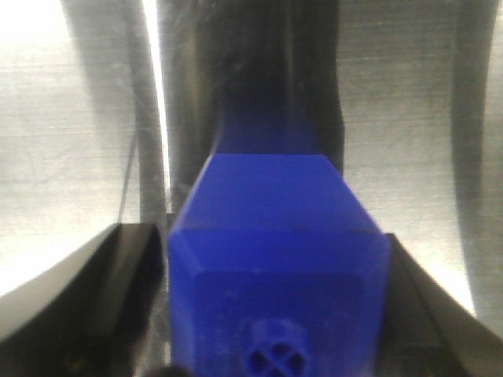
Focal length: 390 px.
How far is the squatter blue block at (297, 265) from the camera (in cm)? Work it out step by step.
Actual size ≈ 4.4 cm
Opposite edges: (169, 265), (387, 265)
Size in the image = 387 - 169 = 218 px
Depth = focal length · actual size / size in the image = 390 · 4.4 / 218 = 7.9 cm
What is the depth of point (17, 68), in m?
0.14
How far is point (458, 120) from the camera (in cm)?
14.0
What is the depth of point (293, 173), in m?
0.12
